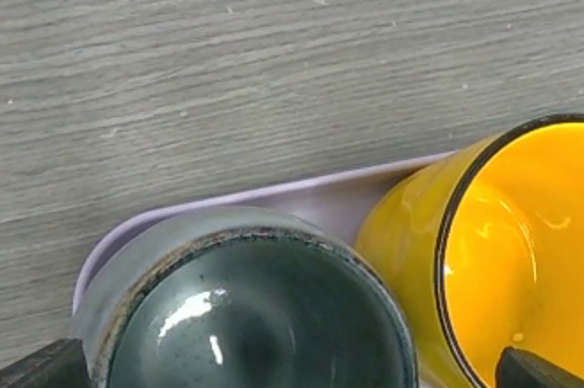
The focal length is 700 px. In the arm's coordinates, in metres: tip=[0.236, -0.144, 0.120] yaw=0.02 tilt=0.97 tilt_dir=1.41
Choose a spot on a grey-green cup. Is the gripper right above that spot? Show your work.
Grey-green cup: at (257, 383)
Spot straight below the gripper: (222, 345)
Error right in the image ≈ 0.012 m
Error up in the image ≈ -0.013 m
Image right, in the arm's axes = (cos(yaw), sin(yaw)) = (cos(0.02), sin(0.02)) = (1.000, 0.020)
Image up, in the arm's axes = (-sin(yaw), cos(yaw)) = (-0.020, 1.000)
Move = error right * image right + error up * image up = 0.012 * (1.000, 0.020) + (-0.013) * (-0.020, 1.000) = (0.012, -0.013) m
Target = tip + move = (0.236, -0.144) + (0.012, -0.013) = (0.248, -0.157) m
Length of the move = sqrt(0.012^2 + (-0.013)^2) = 0.018 m
Lined up (within 0.02 m)? 0.018 < 0.02, so yes
